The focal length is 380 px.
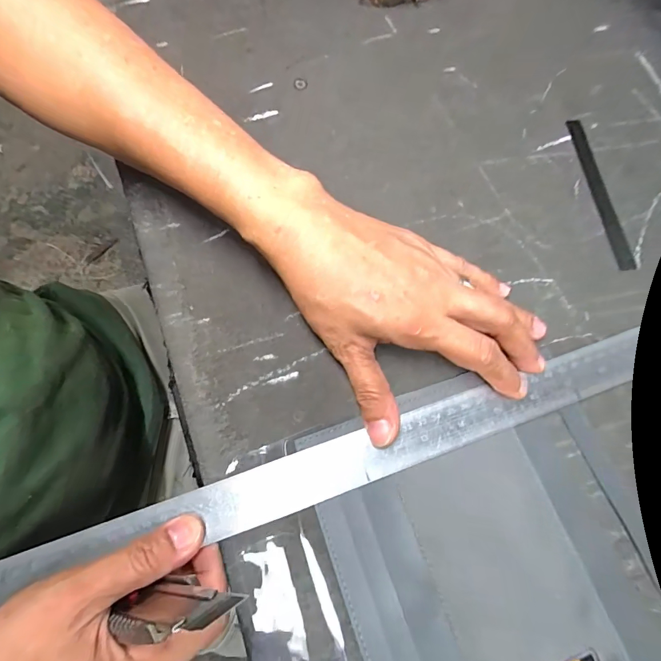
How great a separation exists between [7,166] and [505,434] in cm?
180.3

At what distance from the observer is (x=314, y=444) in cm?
22.9

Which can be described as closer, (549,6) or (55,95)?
(55,95)

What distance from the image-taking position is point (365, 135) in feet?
1.005

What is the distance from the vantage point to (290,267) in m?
0.208

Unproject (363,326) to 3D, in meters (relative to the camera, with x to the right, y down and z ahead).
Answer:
(0.018, -0.002, 0.210)

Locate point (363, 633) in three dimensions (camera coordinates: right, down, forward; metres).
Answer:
(0.017, 0.160, 0.201)

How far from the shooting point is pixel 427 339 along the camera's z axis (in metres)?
0.210

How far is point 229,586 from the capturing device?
205 millimetres

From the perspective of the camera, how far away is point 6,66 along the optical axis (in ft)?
0.716

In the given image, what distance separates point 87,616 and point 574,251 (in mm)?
365

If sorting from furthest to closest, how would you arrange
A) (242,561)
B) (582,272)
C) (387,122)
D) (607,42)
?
1. (607,42)
2. (387,122)
3. (582,272)
4. (242,561)

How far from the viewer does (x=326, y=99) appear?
1.046ft

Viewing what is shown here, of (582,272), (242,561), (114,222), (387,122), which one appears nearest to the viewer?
(242,561)

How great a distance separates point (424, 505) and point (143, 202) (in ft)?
0.919

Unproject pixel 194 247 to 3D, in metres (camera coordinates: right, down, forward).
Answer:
(-0.097, -0.059, 0.271)

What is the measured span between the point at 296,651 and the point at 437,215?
0.939 ft

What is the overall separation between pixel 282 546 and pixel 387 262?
16.8 cm

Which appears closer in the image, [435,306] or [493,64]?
[435,306]

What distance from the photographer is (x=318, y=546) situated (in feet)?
0.698

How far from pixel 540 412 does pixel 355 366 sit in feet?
0.400

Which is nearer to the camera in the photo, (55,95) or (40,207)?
(55,95)

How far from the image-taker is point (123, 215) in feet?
4.109
